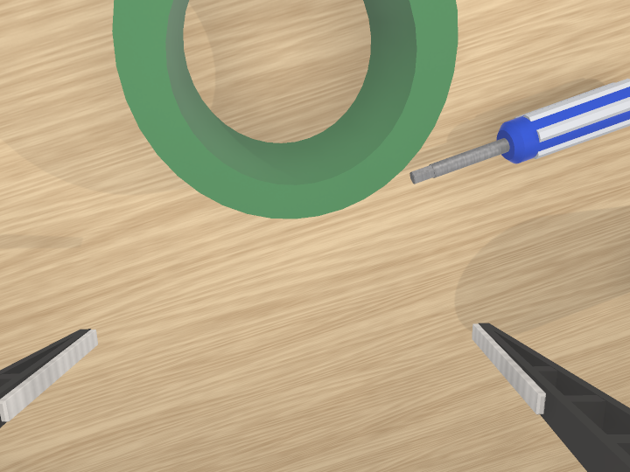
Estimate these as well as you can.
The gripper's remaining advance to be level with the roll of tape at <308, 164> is 5 centimetres.
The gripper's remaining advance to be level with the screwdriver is 8 centimetres.
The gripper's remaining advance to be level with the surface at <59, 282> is 8 centimetres.
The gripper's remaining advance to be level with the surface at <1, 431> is 10 centimetres.
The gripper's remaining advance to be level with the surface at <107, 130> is 6 centimetres.
